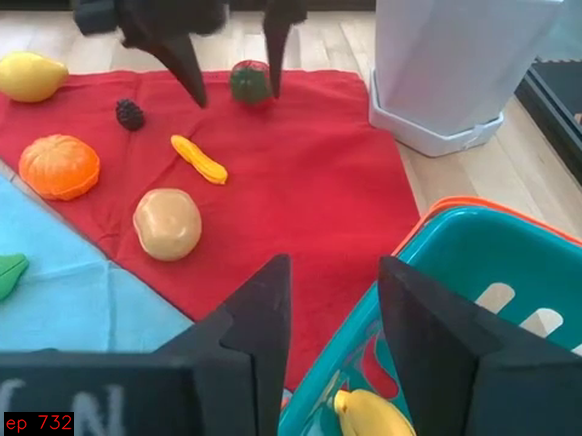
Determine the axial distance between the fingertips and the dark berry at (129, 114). About 25.4 centimetres along the axis.
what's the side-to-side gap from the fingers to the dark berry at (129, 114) From here, 15.3 centimetres to the left.
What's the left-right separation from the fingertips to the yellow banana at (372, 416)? Approximately 3.0 centimetres to the right.
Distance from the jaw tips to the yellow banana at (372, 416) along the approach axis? Estimated 5.3 centimetres.
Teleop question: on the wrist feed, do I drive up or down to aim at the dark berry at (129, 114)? Up, in its own frame.
